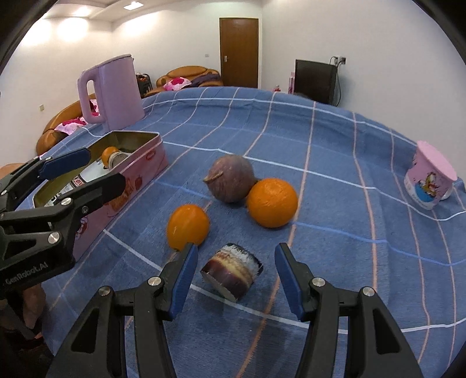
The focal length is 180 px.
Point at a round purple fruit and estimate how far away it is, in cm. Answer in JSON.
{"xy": [231, 182], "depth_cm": 15.6}
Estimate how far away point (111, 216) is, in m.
0.171
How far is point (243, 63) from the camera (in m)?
3.284
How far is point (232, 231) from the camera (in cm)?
16.1
